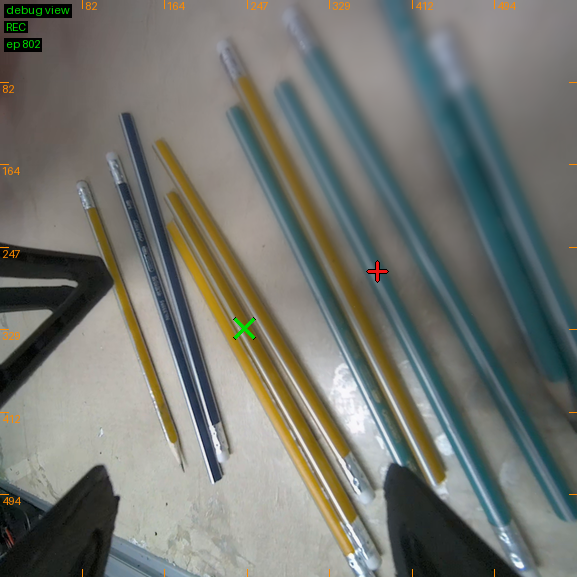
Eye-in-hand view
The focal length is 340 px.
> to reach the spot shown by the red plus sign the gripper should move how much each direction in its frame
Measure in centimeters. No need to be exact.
Right 5 cm, up 4 cm, forward 5 cm.
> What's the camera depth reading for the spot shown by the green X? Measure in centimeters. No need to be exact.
16 cm.
